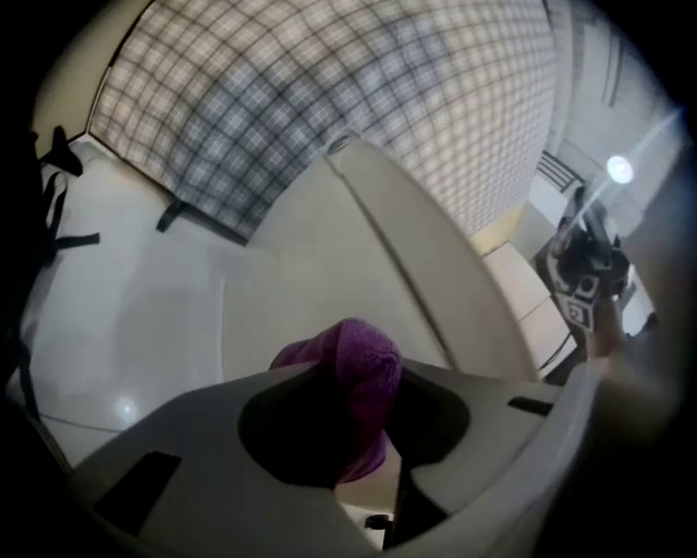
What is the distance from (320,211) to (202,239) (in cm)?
45.8

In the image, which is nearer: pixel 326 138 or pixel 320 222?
pixel 320 222

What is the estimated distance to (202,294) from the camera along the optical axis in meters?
0.34

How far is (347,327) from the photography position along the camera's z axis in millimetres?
87

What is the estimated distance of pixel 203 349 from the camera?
28.9 centimetres

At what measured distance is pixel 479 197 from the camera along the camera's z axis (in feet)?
2.62

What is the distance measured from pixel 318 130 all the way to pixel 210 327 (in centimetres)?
57.7

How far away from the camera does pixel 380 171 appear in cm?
17.4

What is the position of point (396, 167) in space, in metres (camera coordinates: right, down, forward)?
(0.053, -0.126, 0.163)

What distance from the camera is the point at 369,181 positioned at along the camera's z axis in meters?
0.18

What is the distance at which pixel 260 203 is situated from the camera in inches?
17.74

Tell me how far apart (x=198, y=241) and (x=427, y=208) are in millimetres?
594

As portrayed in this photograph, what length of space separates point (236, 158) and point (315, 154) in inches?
8.50

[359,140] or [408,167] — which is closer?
[359,140]

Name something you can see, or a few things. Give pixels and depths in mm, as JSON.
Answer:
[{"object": "toilet lid", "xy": [403, 262], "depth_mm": 136}, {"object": "purple cloth", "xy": [354, 376], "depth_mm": 74}]

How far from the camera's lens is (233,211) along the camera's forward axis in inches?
17.14

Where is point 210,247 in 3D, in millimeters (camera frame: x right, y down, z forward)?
(-439, -94, 421)

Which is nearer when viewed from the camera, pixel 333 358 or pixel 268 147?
pixel 333 358
